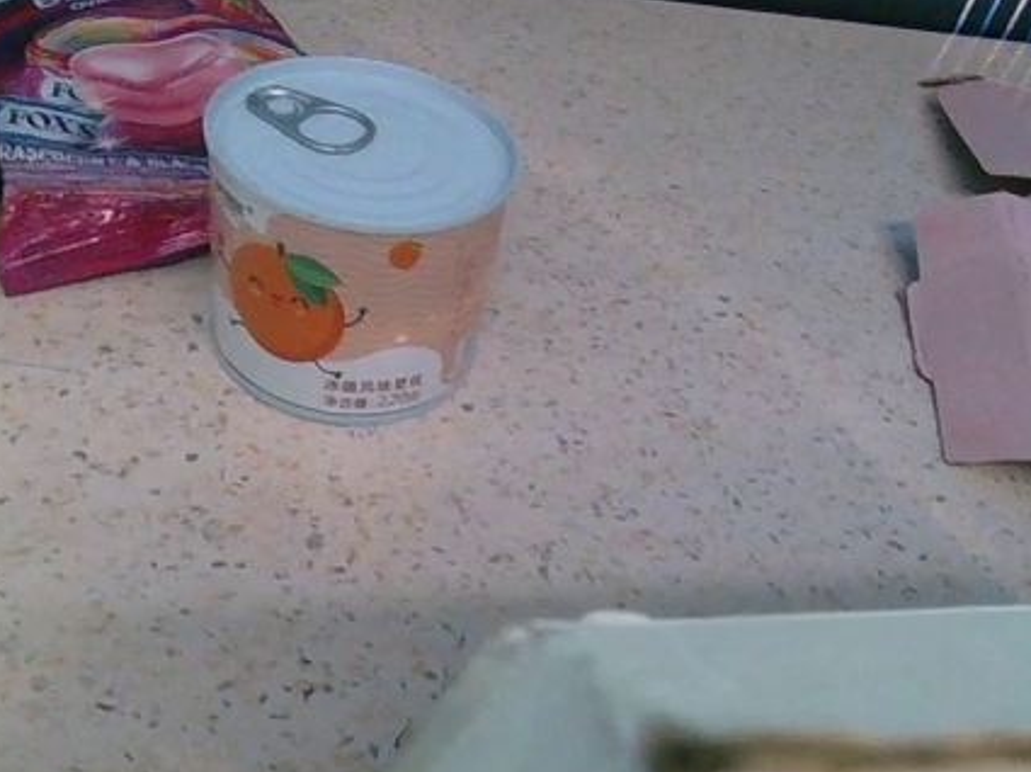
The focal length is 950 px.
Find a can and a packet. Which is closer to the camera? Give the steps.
Can: pixel (362, 180), depth: about 21.7 cm
Packet: pixel (93, 66), depth: about 27.9 cm
Depths: 21.7 < 27.9
Closer to the camera: can
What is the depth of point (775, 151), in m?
0.40
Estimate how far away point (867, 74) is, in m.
0.48
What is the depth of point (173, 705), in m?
0.19
